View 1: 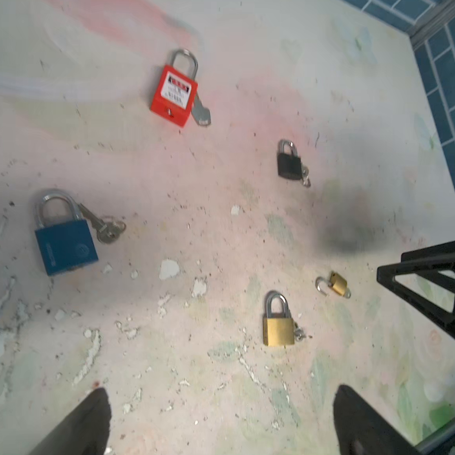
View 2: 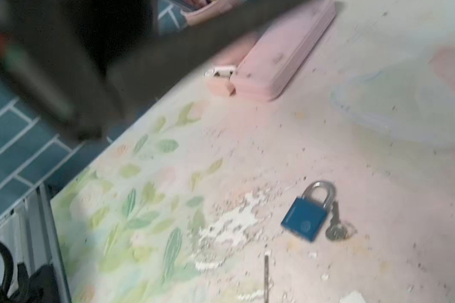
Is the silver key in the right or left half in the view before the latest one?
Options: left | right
left
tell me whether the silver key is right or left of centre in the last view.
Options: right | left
right
